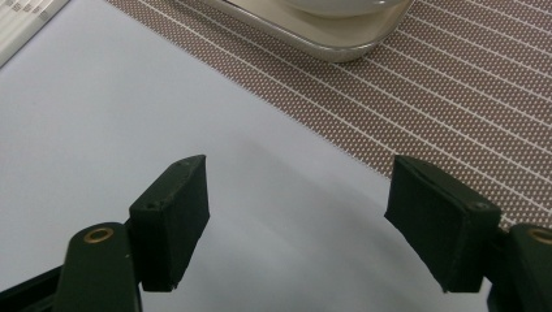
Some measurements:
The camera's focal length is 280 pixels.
Which is closer to the camera if you compare the surface at (22, 43) and the surface at (527, 46)? Reply in plain English. -> Going with the surface at (527, 46).
What distance is the surface at (452, 111) from the camera at? Reply in plain English. -> It's 13.6 cm away.
Taking the surface at (413, 185) as the closer one, how much farther is the surface at (361, 194)? Reply in plain English. -> My estimate is 4.5 cm.
The surface at (490, 92) — depth? Reply in plain English. -> Maybe 13.7 cm.
Can you tell how far the surface at (18, 235) is from the camera? Reply in plain English. -> It's roughly 13.3 cm from the lens.
Taking depth into account, what's the distance between the surface at (361, 194) and the surface at (22, 43)? Reply in plain English. -> 21.7 cm or so.
